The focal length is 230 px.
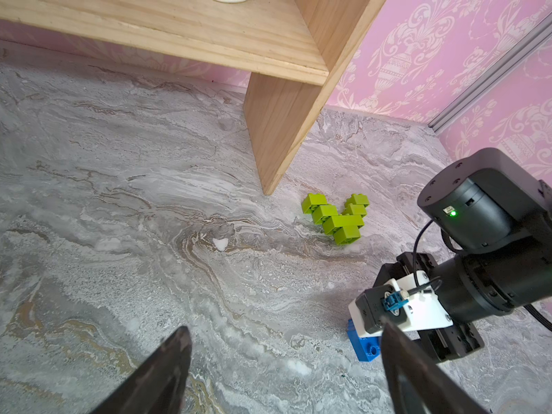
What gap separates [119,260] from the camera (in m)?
0.282

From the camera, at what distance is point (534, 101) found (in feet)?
1.882

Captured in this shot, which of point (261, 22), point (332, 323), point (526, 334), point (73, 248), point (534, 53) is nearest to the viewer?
point (261, 22)

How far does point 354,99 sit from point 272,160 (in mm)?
416

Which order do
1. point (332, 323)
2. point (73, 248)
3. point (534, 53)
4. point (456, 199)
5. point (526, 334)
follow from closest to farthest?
point (456, 199)
point (73, 248)
point (332, 323)
point (526, 334)
point (534, 53)

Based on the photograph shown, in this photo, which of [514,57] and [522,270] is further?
[514,57]

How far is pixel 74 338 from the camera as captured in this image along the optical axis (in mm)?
239

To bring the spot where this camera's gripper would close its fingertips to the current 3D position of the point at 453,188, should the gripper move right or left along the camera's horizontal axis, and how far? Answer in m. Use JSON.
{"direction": "right", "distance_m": 0.140}

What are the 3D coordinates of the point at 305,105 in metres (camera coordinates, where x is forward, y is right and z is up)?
(0.263, 0.035, 0.109)

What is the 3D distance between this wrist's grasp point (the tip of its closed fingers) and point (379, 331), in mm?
154

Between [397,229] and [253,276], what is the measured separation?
0.322 meters

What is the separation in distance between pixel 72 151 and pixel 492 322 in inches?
30.02

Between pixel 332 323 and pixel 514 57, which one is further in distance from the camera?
pixel 514 57

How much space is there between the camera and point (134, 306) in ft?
0.876

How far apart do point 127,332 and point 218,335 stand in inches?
3.70

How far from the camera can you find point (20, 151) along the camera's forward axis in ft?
0.988

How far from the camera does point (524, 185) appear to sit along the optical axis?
6.48 inches

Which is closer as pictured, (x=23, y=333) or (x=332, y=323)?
(x=23, y=333)

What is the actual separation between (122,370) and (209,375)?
83 mm

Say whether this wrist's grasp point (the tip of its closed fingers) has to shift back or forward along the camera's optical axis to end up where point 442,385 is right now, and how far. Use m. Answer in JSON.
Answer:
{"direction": "back", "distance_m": 0.034}

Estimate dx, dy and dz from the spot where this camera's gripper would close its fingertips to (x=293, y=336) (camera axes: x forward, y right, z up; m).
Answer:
(0.211, 0.019, -0.110)

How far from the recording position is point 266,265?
1.112 ft

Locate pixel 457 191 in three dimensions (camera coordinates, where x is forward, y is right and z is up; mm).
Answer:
(179, 146, 11)

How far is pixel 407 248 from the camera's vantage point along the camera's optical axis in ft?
1.487

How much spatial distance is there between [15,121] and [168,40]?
0.982 ft

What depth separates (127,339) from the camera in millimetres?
252

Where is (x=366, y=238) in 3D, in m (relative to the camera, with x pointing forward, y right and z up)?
(0.429, 0.171, -0.055)
